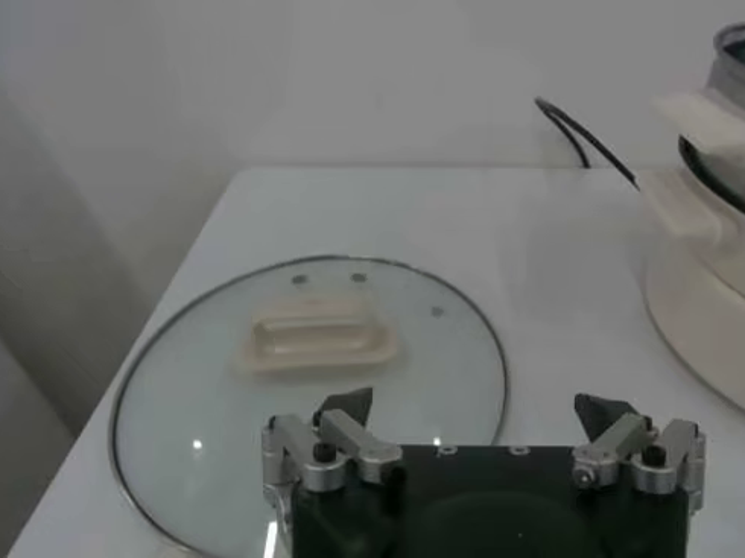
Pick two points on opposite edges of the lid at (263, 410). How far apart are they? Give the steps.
Real size ≈ 28.2 cm
Endpoints: (119, 482), (473, 306)
Size in pixels = √((473 - 119)² + (482 - 306)²) = 395 px
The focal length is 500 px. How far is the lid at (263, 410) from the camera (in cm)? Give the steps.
Distance = focal length × real size / size in pixels = 500 × 28.2 / 395 = 35.7 cm
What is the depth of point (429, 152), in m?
0.640
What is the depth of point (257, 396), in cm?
35.7
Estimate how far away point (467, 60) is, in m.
0.573
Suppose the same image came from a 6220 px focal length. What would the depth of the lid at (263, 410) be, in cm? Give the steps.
Distance = focal length × real size / size in pixels = 6220 × 28.2 / 395 = 444.1 cm
